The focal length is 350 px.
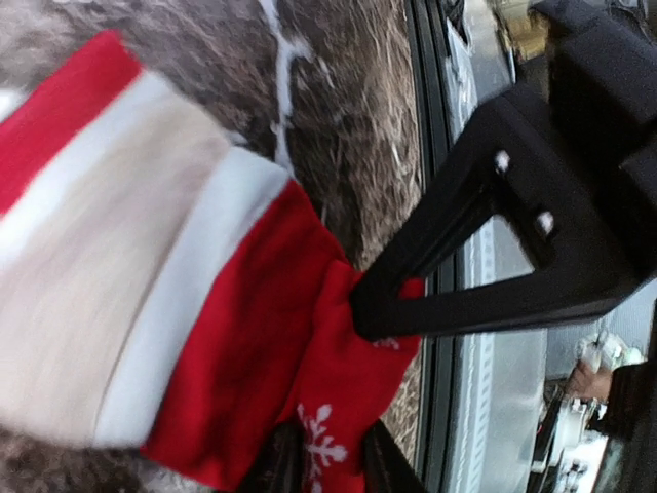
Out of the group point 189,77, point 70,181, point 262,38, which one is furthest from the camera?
point 262,38

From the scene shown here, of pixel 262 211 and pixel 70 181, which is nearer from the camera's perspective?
pixel 70 181

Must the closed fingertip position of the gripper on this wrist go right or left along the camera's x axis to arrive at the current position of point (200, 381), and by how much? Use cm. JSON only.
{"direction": "left", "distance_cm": 3.1}

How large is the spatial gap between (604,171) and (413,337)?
0.072 meters

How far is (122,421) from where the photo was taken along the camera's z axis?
6.4 centimetres

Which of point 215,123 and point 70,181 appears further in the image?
point 215,123

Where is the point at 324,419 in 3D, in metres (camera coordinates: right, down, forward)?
(0.001, 0.046, 0.088)

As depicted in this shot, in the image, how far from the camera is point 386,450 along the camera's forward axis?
69mm

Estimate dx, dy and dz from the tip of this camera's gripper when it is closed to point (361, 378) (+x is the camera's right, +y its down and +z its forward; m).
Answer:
(0.010, -0.015, 0.005)

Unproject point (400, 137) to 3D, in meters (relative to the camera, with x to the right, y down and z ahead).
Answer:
(0.041, -0.056, 0.169)

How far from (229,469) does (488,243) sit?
0.799 ft

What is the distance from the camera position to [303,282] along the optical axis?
107mm

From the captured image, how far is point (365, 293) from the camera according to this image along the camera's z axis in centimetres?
10.7

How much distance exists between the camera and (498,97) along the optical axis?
0.284ft

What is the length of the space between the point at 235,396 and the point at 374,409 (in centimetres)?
3.8

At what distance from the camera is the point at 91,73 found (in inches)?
2.46

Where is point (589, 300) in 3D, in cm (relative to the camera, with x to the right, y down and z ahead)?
(6.0, 1.2, 6.2)

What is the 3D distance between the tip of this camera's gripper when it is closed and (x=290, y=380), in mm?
19

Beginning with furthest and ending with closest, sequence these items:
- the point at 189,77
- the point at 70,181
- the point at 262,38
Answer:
the point at 262,38, the point at 189,77, the point at 70,181

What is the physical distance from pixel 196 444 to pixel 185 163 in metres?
0.069

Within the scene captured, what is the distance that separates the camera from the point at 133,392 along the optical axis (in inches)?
2.63

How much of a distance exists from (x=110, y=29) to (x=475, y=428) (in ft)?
0.961

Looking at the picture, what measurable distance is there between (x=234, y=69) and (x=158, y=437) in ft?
0.338

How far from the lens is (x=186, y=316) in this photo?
7.9cm

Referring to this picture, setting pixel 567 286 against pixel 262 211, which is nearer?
pixel 567 286

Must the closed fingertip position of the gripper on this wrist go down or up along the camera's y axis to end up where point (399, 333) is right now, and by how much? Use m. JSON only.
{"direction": "up", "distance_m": 0.027}

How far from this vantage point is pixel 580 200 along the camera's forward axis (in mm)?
67
